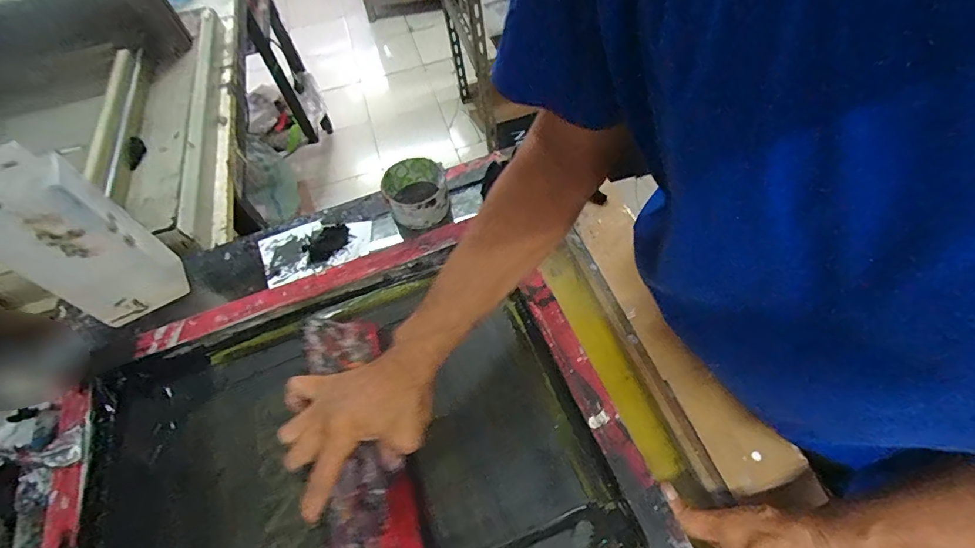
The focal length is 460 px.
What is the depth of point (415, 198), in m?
0.57
